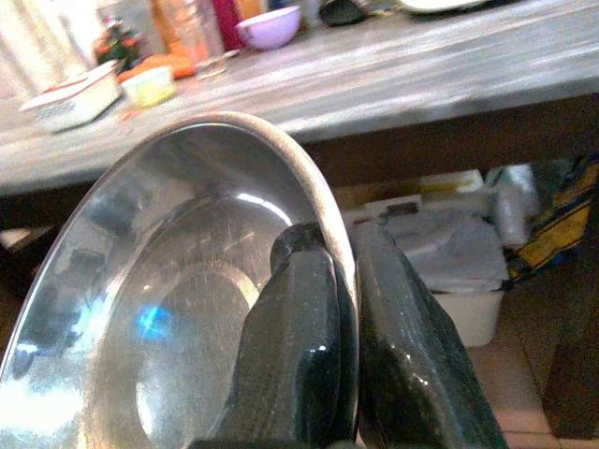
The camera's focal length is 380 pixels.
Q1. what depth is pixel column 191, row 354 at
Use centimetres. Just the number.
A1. 14.8

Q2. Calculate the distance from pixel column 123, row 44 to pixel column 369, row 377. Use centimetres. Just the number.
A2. 100.9

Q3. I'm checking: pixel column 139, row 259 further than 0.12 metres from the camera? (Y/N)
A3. Y

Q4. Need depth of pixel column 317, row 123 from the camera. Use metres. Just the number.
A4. 0.375

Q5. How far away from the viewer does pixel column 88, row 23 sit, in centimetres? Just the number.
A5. 104.1

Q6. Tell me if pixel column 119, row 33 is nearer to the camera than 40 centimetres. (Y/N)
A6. N

